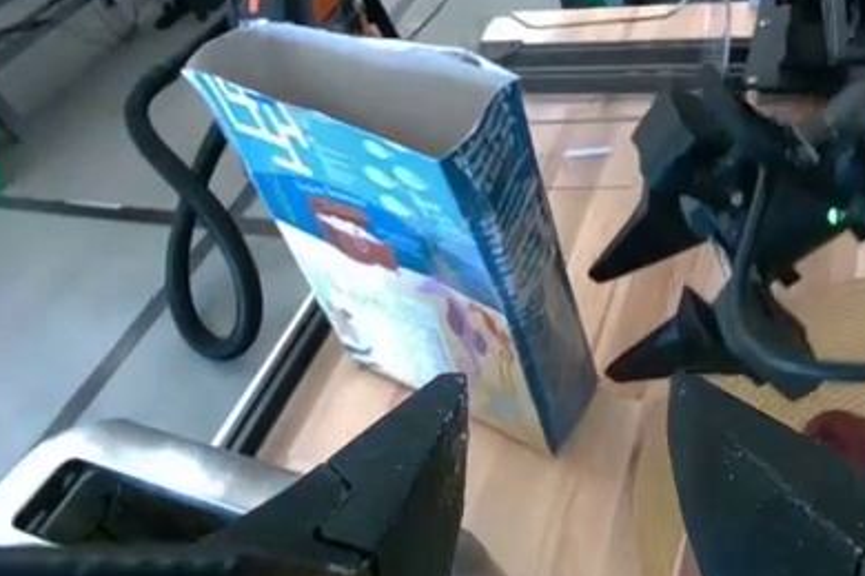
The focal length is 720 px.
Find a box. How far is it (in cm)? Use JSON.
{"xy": [409, 231], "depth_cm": 38.2}
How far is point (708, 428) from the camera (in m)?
0.09
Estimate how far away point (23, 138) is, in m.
3.23
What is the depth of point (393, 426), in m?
0.08
